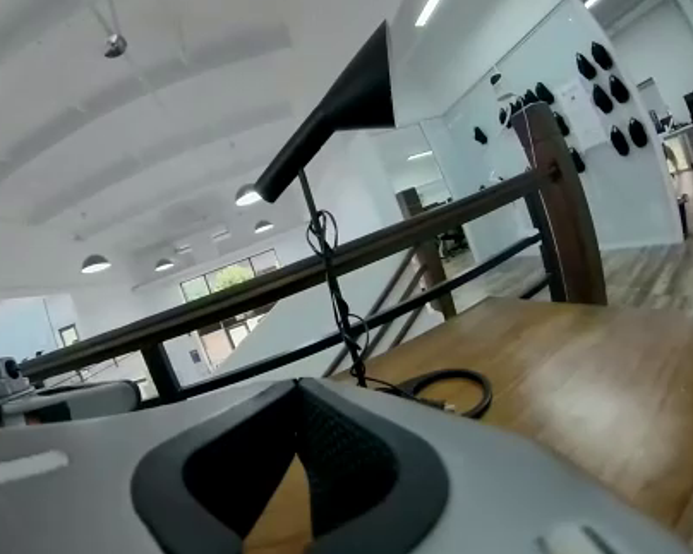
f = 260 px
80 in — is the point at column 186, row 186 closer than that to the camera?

No

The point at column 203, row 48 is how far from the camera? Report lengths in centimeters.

The depth is 199.6 cm.

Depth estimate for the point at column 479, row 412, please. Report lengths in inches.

13.9 in or so.

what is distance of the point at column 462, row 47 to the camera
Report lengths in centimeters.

It's roughly 246.9 cm from the lens.

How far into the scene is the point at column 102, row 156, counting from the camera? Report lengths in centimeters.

The point at column 102, row 156 sits about 256.4 cm away.

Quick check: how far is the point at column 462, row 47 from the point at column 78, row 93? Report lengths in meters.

About 4.622 m apart.

